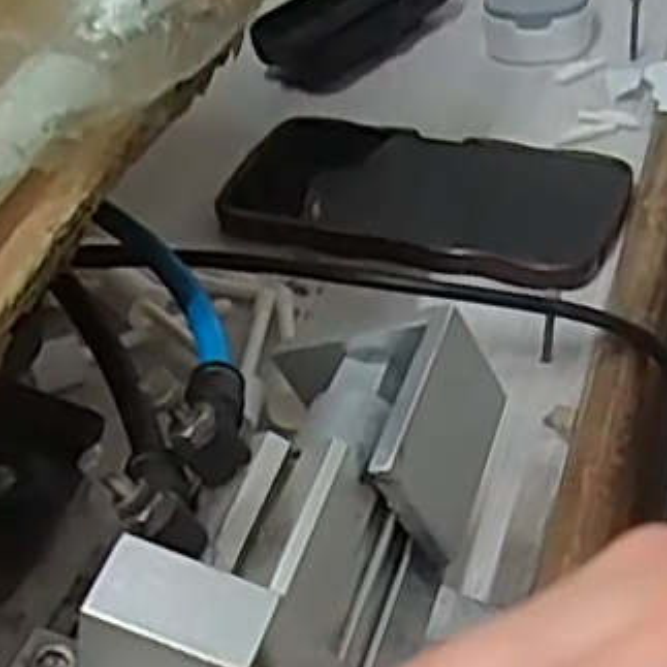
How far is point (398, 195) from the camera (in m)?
0.500
